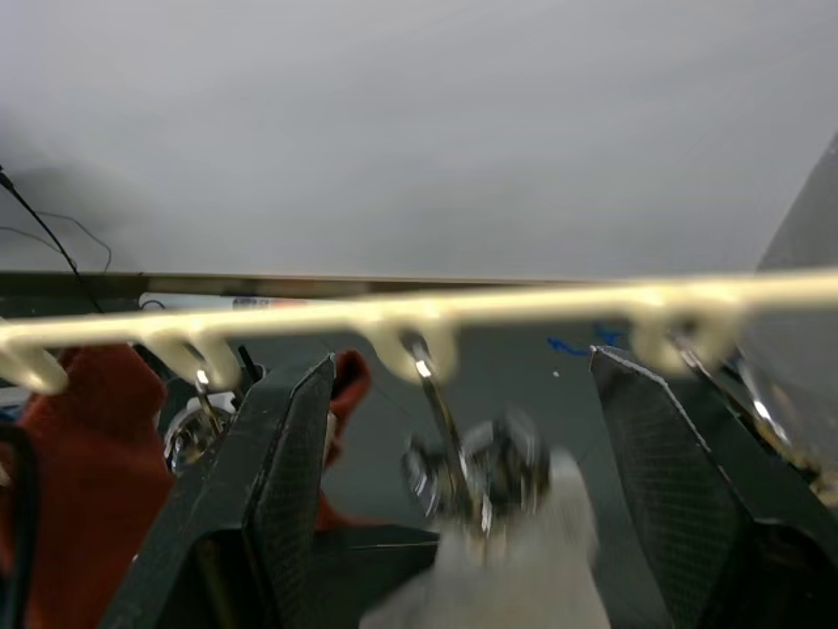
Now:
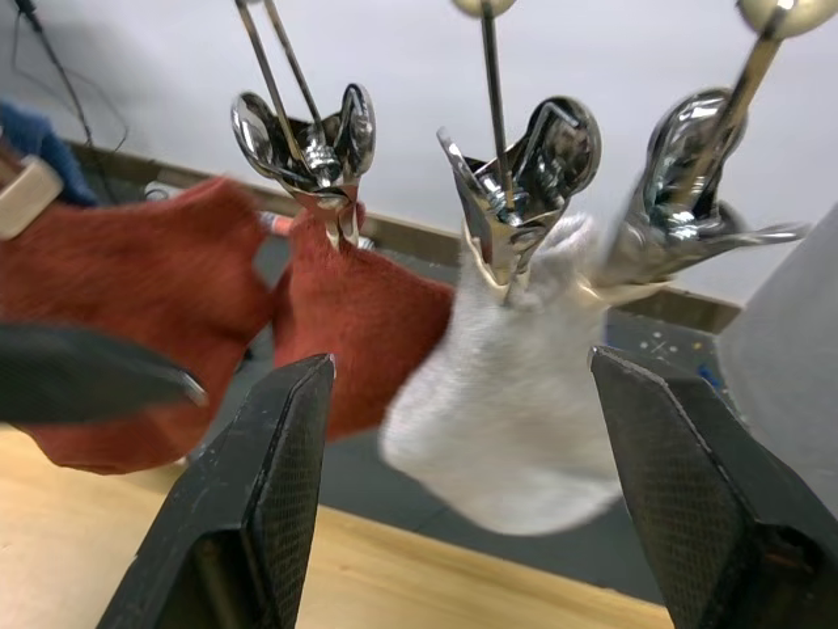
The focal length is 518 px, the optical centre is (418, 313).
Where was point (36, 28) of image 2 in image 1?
[5, 184]
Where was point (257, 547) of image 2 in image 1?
on the gripper
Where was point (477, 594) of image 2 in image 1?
out of view
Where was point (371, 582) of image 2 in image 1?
out of view
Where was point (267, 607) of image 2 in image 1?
on the gripper
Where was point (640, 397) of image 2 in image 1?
on the gripper
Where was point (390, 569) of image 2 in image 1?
out of view
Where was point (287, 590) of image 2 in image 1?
on the gripper
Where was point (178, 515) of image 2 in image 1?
on the gripper
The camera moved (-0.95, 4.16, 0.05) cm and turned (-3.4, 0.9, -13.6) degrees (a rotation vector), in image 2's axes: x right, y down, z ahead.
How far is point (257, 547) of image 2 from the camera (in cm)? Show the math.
In image 1: it moves with the camera, so can't triangulate
Estimated depth ≈ 6.0 cm
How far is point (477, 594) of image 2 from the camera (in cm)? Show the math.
In image 1: out of view, so can't triangulate
Estimated depth ≈ 31.0 cm
